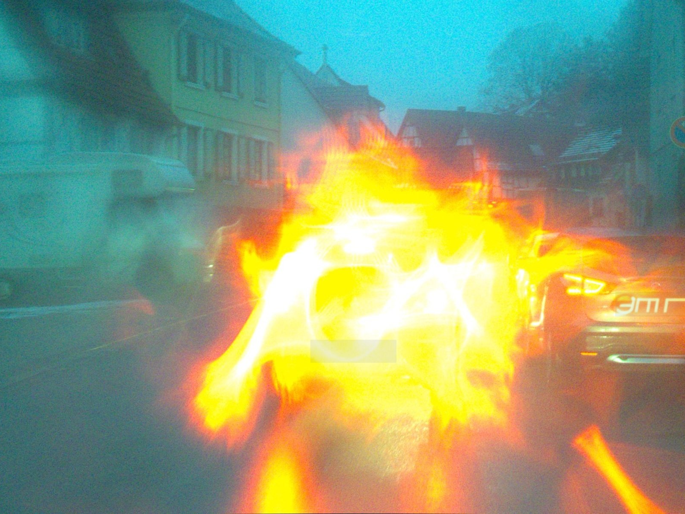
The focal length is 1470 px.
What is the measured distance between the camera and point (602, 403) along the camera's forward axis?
1310cm

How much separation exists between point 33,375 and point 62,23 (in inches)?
932

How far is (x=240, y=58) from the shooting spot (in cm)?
4788

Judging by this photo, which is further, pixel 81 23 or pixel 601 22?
pixel 81 23

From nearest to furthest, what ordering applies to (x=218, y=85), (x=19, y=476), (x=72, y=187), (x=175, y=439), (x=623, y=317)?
(x=19, y=476) → (x=175, y=439) → (x=623, y=317) → (x=72, y=187) → (x=218, y=85)

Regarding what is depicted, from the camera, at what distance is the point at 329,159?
227ft

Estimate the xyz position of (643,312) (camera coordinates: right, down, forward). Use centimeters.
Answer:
(270, 49, 1316)

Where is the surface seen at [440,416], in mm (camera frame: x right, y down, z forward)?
(785, 1267, 11776)

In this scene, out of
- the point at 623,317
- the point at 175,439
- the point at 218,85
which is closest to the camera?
the point at 175,439

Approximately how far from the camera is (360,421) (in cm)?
1170

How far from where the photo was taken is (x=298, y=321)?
39.1ft

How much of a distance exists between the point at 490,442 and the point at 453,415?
3.67ft

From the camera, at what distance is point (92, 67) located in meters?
37.8

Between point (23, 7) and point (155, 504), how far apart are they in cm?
2970

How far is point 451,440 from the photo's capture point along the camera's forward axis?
11576 millimetres

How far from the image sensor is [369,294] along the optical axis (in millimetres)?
11816

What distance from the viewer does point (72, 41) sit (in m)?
37.5

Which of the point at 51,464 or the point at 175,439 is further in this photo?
the point at 175,439

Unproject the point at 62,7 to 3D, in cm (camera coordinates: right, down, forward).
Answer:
(-705, -622, 3690)

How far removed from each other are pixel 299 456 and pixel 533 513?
4017 millimetres

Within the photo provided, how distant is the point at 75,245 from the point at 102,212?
2.84 feet

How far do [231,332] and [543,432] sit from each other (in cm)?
264

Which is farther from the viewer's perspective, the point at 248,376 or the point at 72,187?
the point at 72,187
